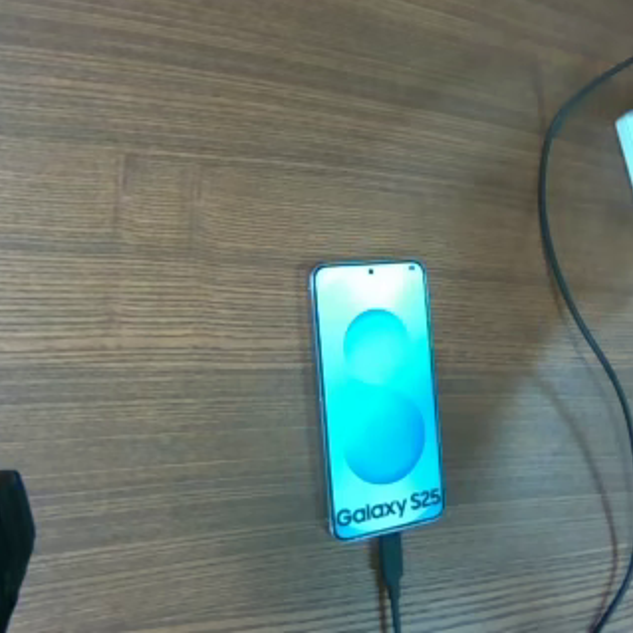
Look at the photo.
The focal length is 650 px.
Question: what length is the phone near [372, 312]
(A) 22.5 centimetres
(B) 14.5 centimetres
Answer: B

